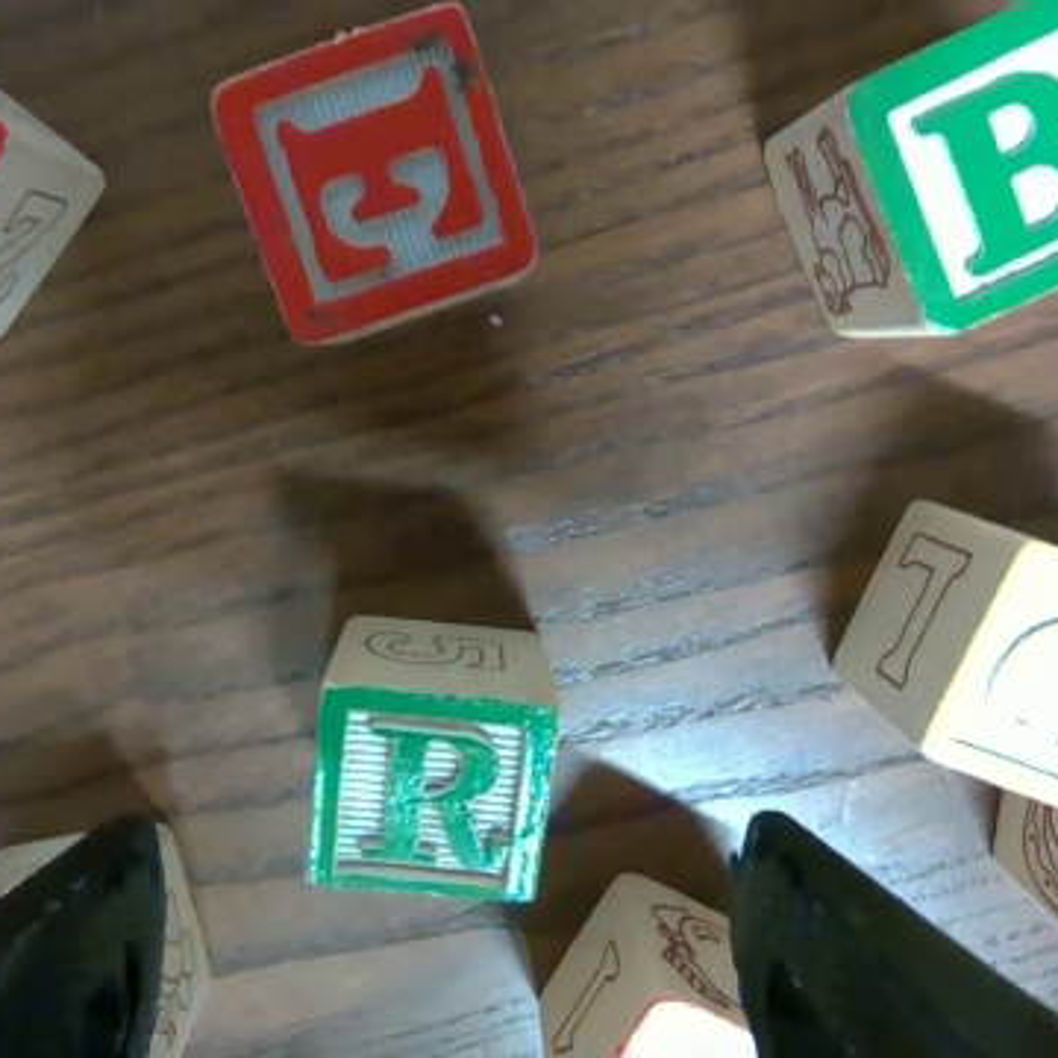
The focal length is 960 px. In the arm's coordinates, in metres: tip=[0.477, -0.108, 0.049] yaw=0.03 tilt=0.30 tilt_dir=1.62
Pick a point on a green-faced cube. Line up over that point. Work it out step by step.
Green-faced cube: at (436, 765)
Going straight down, the gripper lands at: (431, 770)
Offset right in the picture: about 0.001 m
Offset up in the picture: about 0.000 m
Picture right, in the arm's axes = (cos(yaw), sin(yaw)) = (cos(0.03), sin(0.03)) = (1.000, 0.030)
Picture up, in the arm's axes = (-sin(yaw), cos(yaw)) = (-0.030, 1.000)
Move = offset right * picture right + offset up * picture up = 0.001 * (1.000, 0.030) + 0.000 * (-0.030, 1.000) = (0.001, 0.000) m
Goal = tip + move = (0.477, -0.108) + (0.001, 0.000) = (0.478, -0.108) m
Length of the move = sqrt(0.001^2 + 0.000^2) = 0.001 m
Lined up to begin with (within 0.02 m)? 0.001 < 0.02, so yes
